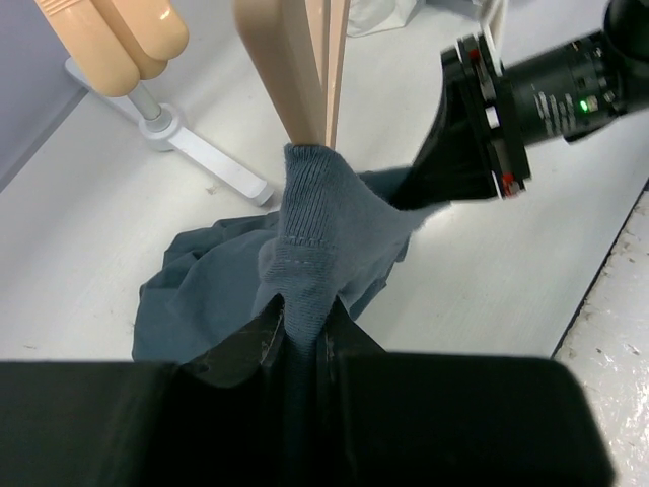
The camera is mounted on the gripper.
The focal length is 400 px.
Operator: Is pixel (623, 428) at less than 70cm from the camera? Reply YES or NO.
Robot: YES
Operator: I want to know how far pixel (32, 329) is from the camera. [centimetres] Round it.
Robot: 49
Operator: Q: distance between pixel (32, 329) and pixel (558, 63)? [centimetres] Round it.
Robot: 60
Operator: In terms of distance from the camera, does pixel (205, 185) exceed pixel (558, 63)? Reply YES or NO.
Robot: YES
